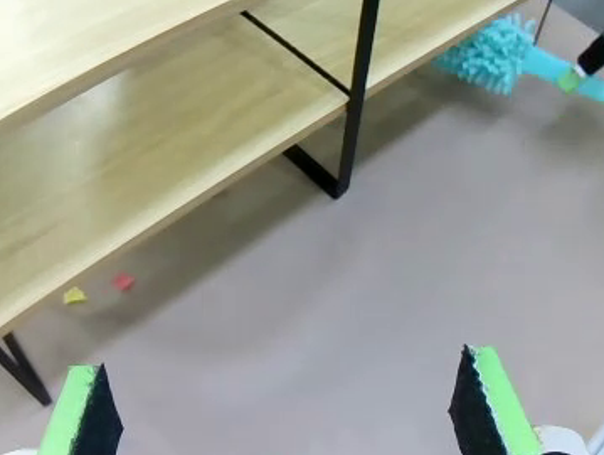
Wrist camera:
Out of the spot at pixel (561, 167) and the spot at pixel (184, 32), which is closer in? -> the spot at pixel (184, 32)
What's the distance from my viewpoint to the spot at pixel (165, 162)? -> 53.1 cm
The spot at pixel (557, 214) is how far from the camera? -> 72.4 cm
